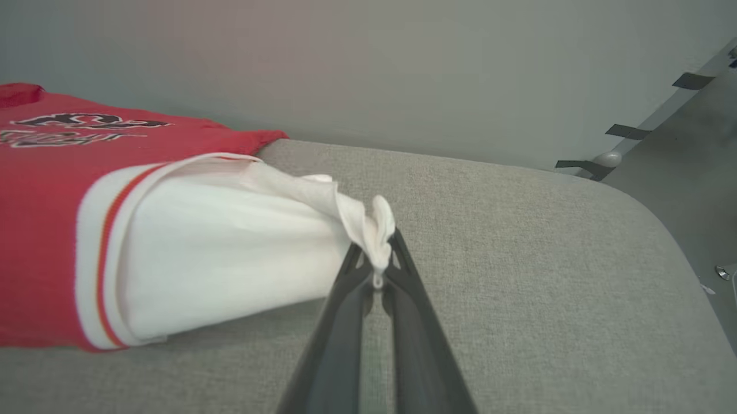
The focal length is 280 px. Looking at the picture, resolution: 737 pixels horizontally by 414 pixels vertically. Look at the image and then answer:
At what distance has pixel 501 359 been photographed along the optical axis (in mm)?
161

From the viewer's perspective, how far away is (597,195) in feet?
0.881

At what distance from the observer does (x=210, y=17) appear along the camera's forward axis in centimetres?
33.3

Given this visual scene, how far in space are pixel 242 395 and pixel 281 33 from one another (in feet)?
1.217

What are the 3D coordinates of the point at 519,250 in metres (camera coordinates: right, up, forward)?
(0.112, -0.033, 0.207)

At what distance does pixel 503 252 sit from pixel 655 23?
0.327 m

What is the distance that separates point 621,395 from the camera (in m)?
0.159

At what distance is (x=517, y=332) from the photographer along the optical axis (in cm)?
17.2

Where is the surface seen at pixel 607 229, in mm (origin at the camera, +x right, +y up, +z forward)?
(205, -21, 236)

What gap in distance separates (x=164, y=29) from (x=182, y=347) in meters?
0.394

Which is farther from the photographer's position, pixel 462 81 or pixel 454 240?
pixel 462 81

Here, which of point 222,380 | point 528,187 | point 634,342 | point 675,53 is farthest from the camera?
point 675,53

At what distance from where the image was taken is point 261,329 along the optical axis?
0.503 ft

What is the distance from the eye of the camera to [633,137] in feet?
1.388

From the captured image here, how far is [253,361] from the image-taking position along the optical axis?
14.4 cm

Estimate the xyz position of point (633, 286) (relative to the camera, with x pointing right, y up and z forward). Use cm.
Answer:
(19.9, -6.1, 20.5)

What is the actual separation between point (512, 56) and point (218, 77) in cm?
39.2

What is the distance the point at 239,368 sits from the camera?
0.142 metres

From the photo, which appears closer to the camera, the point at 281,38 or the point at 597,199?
the point at 597,199

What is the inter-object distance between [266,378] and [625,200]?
348 mm

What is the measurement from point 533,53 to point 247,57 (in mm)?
362

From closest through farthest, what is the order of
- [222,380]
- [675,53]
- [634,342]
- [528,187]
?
[222,380], [634,342], [528,187], [675,53]

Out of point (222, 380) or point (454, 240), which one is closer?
point (222, 380)
